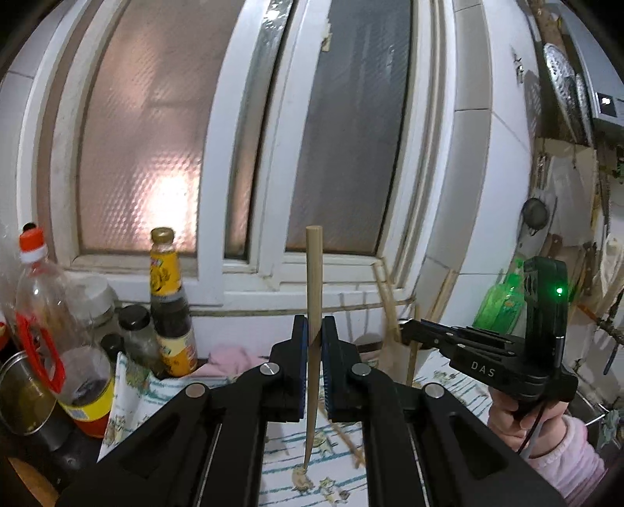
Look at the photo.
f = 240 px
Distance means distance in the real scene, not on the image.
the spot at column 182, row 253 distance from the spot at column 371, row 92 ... 0.47 metres
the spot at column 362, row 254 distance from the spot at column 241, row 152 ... 0.33 metres
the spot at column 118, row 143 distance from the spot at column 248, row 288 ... 0.32 metres
